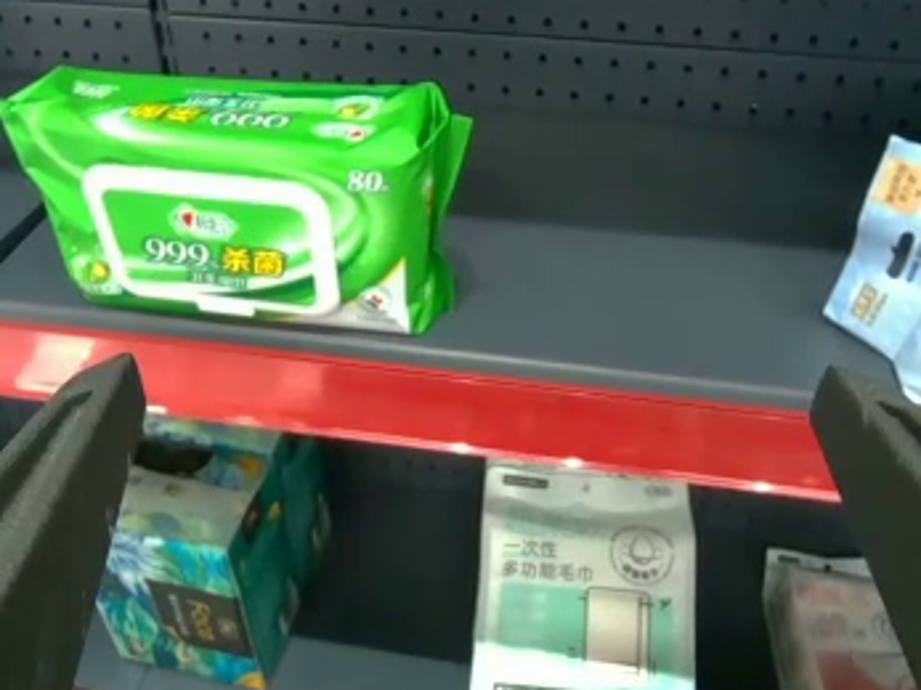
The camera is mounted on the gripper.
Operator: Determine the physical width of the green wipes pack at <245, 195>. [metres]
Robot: 0.109
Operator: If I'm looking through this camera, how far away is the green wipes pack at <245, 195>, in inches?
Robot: 14.8
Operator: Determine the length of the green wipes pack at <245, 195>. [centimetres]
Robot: 18.9
